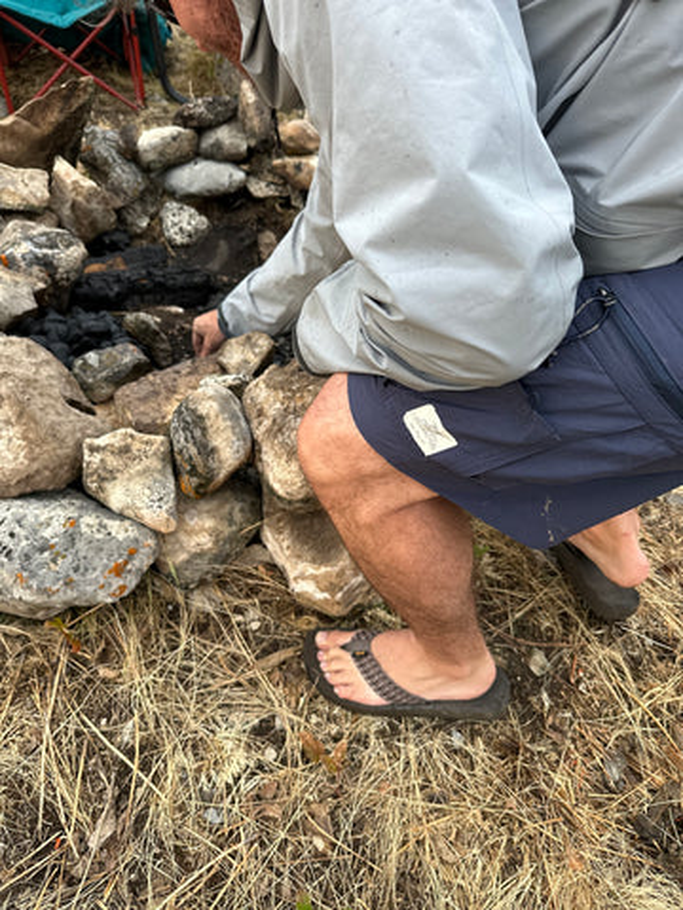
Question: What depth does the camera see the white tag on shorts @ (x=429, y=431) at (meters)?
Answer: 1.004 m

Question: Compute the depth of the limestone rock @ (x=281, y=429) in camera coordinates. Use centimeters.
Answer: 126.1 cm

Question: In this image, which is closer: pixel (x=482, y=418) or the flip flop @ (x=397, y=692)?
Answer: pixel (x=482, y=418)

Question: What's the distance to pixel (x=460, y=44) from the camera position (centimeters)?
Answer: 77.2 cm

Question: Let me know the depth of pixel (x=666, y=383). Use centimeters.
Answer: 92.0 cm

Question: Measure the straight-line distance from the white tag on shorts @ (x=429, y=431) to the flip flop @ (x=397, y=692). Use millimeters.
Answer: 417 mm

